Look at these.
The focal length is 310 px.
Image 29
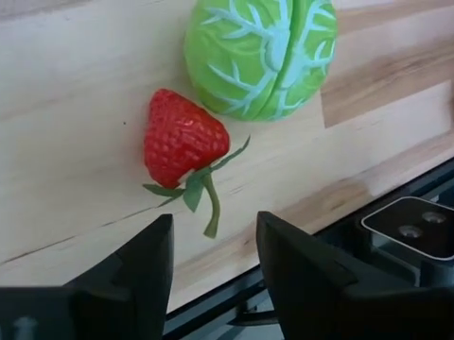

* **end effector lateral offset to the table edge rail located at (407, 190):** 5 inches right
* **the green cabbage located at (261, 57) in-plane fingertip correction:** 1 inch right; 2 inches up
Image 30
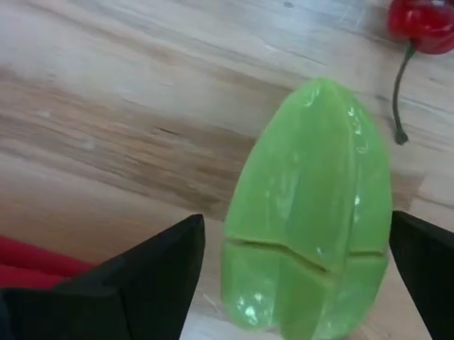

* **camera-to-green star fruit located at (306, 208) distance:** 3 inches
